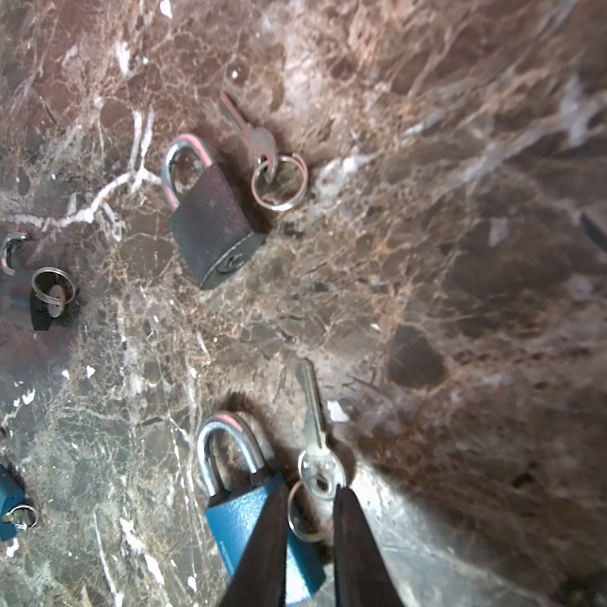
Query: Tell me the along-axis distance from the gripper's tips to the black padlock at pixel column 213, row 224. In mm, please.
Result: 54
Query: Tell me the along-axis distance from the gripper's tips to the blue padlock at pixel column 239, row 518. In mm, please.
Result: 14
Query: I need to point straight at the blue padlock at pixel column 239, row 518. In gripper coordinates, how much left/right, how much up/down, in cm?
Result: left by 2.2, down by 2.5
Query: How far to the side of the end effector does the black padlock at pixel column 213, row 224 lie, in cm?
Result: left by 3.0
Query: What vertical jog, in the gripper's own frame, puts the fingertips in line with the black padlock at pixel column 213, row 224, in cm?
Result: up by 5.9
